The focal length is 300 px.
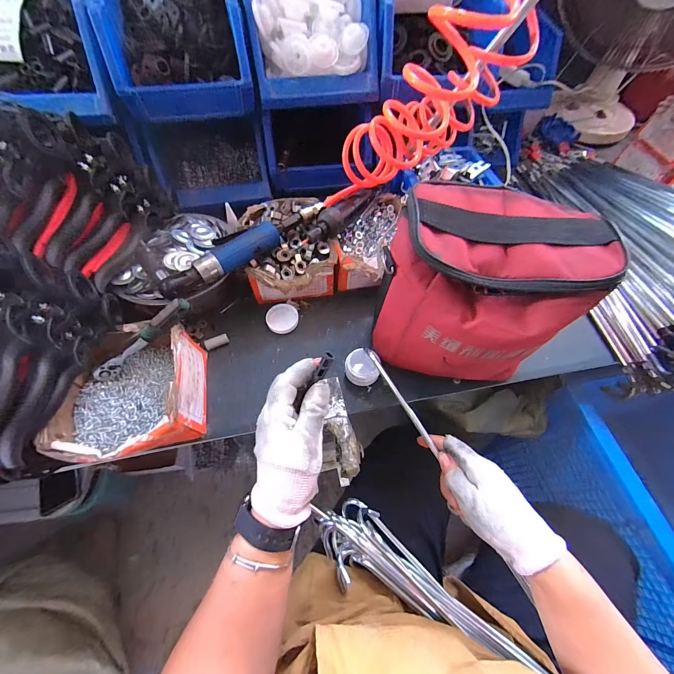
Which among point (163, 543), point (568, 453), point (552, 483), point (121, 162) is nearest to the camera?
point (121, 162)

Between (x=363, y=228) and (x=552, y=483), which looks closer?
(x=363, y=228)

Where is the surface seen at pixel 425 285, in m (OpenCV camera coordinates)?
(0.092, -0.053, 0.308)

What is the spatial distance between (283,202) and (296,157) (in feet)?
0.654

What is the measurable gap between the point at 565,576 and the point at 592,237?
0.979ft

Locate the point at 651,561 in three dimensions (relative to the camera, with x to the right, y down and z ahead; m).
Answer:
(0.423, 0.301, 0.398)

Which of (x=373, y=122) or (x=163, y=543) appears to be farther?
(x=163, y=543)

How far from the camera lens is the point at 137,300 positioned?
0.390m

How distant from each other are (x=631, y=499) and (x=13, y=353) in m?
0.759

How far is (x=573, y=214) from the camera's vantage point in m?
0.288

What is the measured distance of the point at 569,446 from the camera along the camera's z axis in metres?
0.520

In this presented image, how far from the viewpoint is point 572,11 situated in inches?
24.51

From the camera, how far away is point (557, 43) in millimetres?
479

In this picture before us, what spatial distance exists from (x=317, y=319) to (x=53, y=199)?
0.353m

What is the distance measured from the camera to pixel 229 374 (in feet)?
1.390

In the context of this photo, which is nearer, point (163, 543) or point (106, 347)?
point (106, 347)

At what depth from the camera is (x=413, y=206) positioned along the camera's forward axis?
0.282 meters

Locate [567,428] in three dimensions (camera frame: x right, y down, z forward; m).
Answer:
(0.401, 0.160, 0.515)

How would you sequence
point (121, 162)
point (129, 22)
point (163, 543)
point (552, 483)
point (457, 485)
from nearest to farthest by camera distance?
1. point (457, 485)
2. point (121, 162)
3. point (129, 22)
4. point (552, 483)
5. point (163, 543)

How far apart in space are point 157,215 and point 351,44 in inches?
15.12

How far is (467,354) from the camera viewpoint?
1.076 ft

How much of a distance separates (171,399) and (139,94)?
0.443 m

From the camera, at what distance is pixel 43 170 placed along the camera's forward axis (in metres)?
0.333
